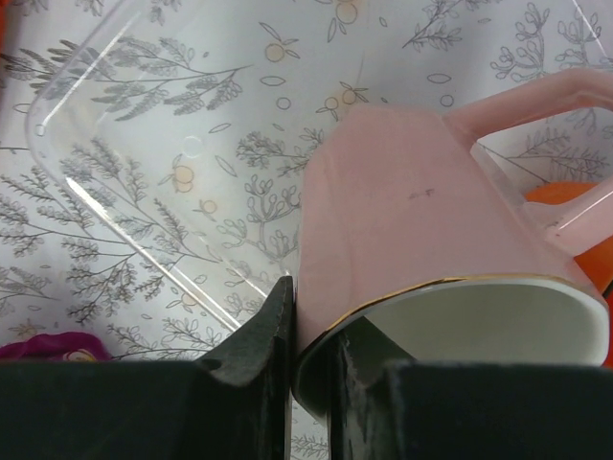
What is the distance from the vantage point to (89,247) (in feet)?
0.717

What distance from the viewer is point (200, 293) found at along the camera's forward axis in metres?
0.229

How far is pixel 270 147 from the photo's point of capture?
20.5 cm

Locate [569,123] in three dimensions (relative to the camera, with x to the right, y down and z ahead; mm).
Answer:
(132, -54, 205)

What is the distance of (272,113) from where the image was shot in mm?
200

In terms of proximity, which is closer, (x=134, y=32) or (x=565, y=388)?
(x=565, y=388)

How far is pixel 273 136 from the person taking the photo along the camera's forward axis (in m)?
0.203

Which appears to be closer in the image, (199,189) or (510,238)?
(510,238)

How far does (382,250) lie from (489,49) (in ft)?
0.472

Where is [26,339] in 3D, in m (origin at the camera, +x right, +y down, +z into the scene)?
(-0.159, 0.062, 0.235)

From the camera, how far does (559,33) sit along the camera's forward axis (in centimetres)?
19.2

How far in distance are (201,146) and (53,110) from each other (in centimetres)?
7.0

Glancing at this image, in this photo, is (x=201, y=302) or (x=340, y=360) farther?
(x=201, y=302)

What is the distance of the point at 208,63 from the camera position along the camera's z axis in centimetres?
19.2

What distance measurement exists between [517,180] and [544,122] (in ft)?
0.102

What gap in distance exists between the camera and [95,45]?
188 millimetres

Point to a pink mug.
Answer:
[421,220]

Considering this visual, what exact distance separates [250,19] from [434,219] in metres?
0.135

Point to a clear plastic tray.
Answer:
(124,215)
